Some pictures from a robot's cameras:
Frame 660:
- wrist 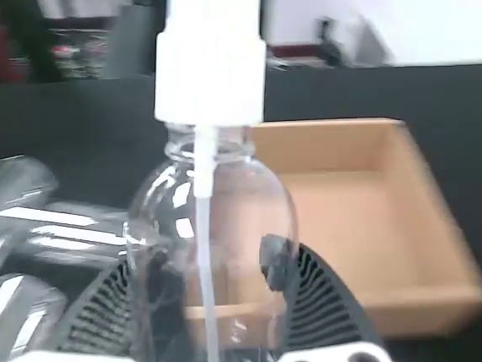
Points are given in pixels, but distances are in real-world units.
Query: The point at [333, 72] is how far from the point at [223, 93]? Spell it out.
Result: Three hundred forty-nine millimetres.
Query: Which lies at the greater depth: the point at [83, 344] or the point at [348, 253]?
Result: The point at [348, 253].
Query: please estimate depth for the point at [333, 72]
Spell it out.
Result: Four hundred four millimetres.
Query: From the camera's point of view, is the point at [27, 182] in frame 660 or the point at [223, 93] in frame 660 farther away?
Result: The point at [27, 182] in frame 660.
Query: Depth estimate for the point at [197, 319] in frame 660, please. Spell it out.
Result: Ninety-four millimetres.
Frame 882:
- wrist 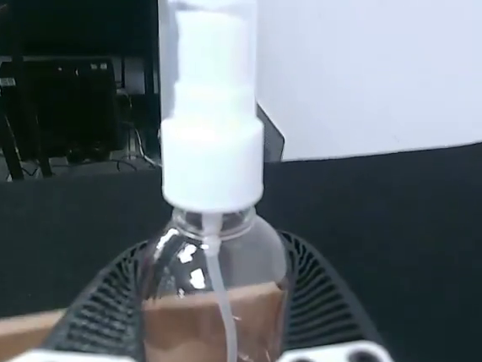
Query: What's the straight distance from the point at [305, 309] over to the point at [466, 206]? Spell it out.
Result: Two hundred thirty-one millimetres.
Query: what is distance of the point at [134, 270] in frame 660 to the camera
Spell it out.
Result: One hundred millimetres.
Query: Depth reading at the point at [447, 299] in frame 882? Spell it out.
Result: Two hundred nine millimetres.
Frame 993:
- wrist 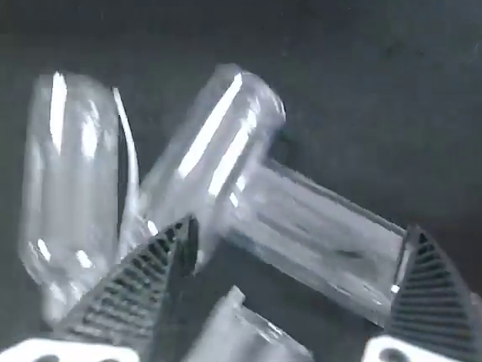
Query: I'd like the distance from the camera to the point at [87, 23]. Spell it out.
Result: Two hundred thirty-two millimetres.
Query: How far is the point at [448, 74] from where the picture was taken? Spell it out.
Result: One hundred ninety-seven millimetres.
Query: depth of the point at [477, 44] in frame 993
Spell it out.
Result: One hundred ninety-nine millimetres.
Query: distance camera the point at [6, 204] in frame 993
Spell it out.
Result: Two hundred nine millimetres.
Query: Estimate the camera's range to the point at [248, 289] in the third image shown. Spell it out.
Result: One hundred eighty-two millimetres.
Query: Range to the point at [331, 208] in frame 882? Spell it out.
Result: Two hundred fifty-nine millimetres.
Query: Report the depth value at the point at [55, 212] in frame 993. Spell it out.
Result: Two hundred one millimetres.
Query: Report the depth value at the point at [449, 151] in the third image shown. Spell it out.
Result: One hundred eighty-nine millimetres.
